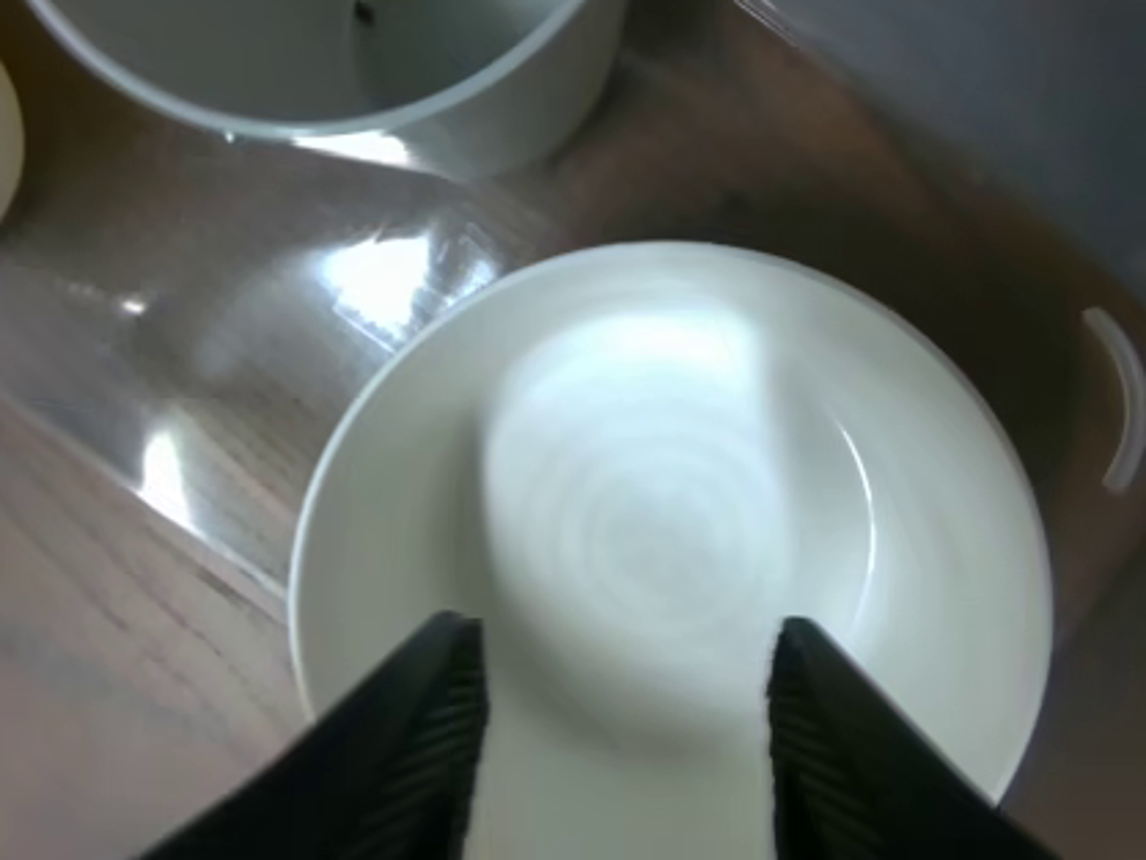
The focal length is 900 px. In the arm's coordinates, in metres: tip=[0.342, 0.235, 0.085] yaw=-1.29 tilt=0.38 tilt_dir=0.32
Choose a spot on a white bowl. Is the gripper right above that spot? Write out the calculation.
White bowl: at (669, 457)
Going straight down, the gripper lands at: (625, 505)
Gap right in the picture ≈ 0.009 m
Gap up in the picture ≈ 0.011 m
Picture right, in the arm's axes = (cos(yaw), sin(yaw)) = (cos(-1.29), sin(-1.29)) = (0.277, -0.961)
Picture up, in the arm's axes = (-sin(yaw), cos(yaw)) = (0.961, 0.277)
Move = gap right × picture right + gap up × picture up = 0.009 × (0.277, -0.961) + 0.011 × (0.961, 0.277) = (0.013, -0.006) m
New position = tip + move = (0.342, 0.235) + (0.013, -0.006) = (0.355, 0.229) m
Distance to move = √(0.013² + (-0.006)²) = 0.014 m
Lined up (within 0.02 m)? 0.014 < 0.02, so yes
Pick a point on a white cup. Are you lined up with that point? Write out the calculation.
White cup: at (353, 12)
Going straight down, the gripper lands at: (625, 505)
Gap right in the picture ≈ -0.056 m
Gap up in the picture ≈ 0.102 m
Picture right, in the arm's axes = (cos(yaw), sin(yaw)) = (cos(-1.29), sin(-1.29)) = (0.277, -0.961)
Picture up, in the arm's axes = (-sin(yaw), cos(yaw)) = (0.961, 0.277)
Move = gap right × picture right + gap up × picture up = -0.056 × (0.277, -0.961) + 0.102 × (0.961, 0.277) = (0.083, 0.082) m
New position = tip + move = (0.342, 0.235) + (0.083, 0.082) = (0.425, 0.317) m
Distance to move = √(0.083² + 0.082²) = 0.117 m
Lined up (within 0.02 m)? 0.117 ≥ 0.02, so no
